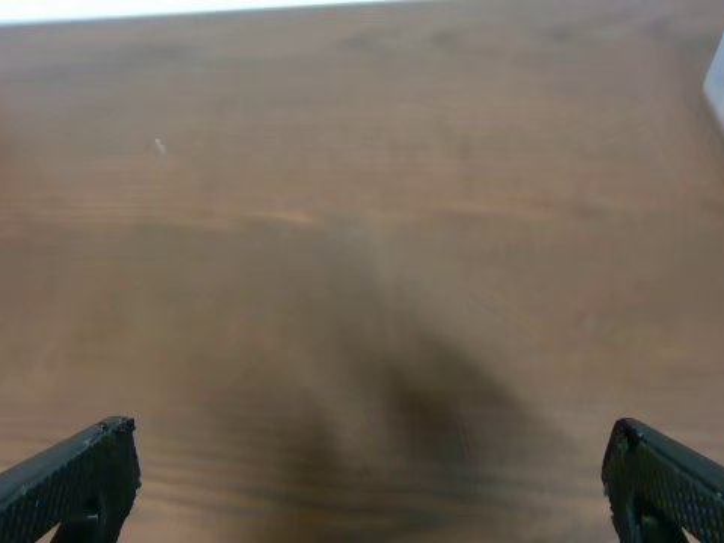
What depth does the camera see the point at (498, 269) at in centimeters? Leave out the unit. 29.6
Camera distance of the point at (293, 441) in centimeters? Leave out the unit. 23.8
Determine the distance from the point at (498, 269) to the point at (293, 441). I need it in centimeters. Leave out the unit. 15.5
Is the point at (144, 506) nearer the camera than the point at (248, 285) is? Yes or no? yes
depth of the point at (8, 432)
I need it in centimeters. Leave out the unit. 25.0
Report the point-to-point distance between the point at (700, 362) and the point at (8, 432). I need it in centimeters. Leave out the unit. 35.8
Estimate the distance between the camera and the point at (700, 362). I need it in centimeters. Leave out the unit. 24.9
